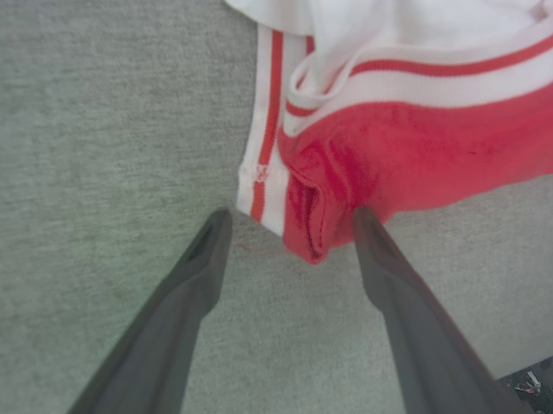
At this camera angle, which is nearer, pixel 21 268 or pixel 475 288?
pixel 21 268

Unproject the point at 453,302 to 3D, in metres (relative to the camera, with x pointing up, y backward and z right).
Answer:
(-0.044, -0.133, 0.081)

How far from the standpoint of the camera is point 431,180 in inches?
4.44

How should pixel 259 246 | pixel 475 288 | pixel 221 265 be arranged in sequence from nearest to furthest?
1. pixel 221 265
2. pixel 259 246
3. pixel 475 288

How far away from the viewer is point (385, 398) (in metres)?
0.138

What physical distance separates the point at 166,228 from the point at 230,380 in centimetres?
6.5

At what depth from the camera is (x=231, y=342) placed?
0.117 m

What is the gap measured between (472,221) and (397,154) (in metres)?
0.053

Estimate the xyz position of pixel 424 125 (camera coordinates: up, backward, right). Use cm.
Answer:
(3.0, -10.5, 5.4)

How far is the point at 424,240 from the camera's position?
12.3cm

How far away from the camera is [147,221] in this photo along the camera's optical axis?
10.3cm

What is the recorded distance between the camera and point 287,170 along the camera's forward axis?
0.335 feet

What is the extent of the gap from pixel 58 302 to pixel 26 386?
0.033 m

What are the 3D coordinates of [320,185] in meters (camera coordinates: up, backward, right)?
(0.008, -0.102, 0.015)

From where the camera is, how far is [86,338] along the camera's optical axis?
4.20 inches

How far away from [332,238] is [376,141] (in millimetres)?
38

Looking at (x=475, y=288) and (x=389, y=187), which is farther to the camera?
(x=475, y=288)

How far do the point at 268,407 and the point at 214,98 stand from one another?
0.402 ft

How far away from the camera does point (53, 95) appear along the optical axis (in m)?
0.093

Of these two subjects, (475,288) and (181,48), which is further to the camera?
(475,288)

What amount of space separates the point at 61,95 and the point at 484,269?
0.176 meters

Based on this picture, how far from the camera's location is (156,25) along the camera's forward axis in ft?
0.311

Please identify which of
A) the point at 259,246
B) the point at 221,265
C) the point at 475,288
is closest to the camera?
the point at 221,265
